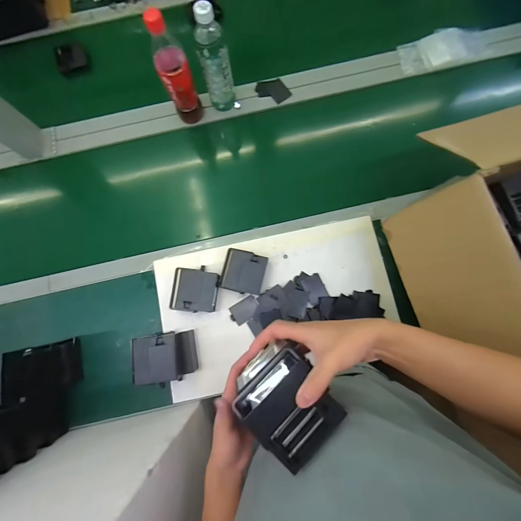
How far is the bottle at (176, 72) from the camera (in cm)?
56.5
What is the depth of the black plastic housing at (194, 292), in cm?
57.6
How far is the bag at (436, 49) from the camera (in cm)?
66.8
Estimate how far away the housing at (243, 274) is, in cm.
60.2
